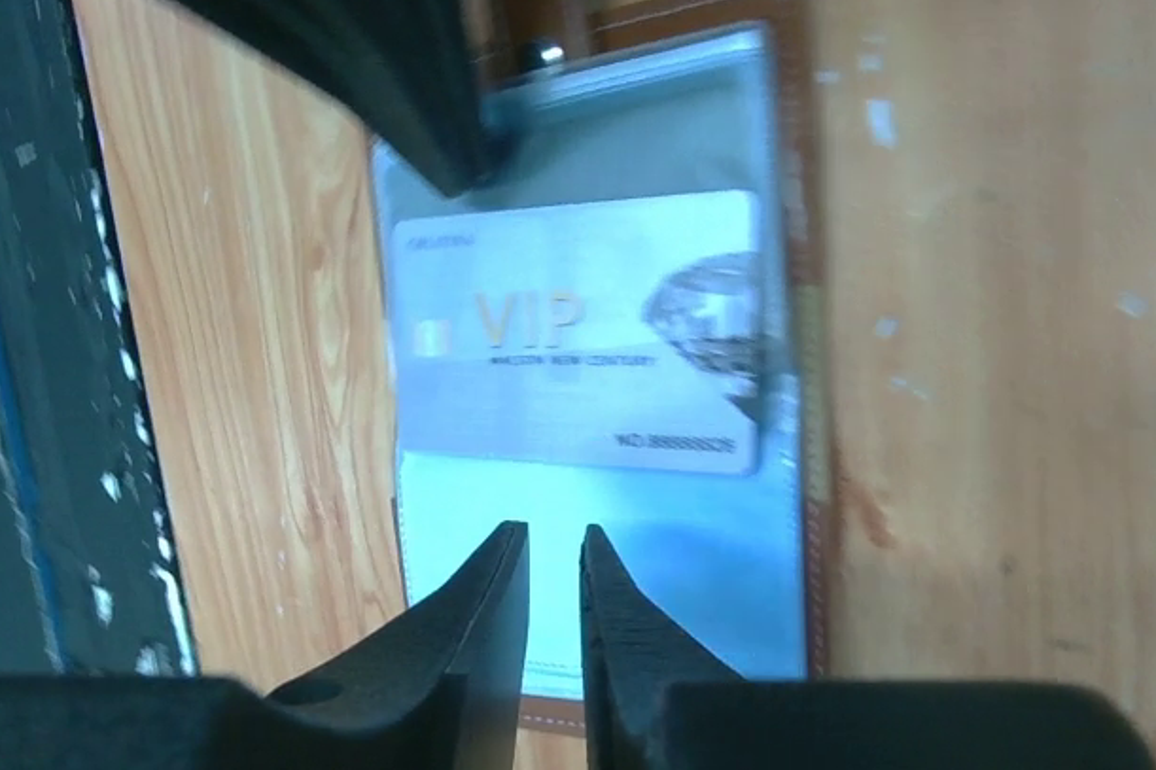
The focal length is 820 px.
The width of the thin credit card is 54 millimetres.
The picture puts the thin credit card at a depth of 169 millimetres.
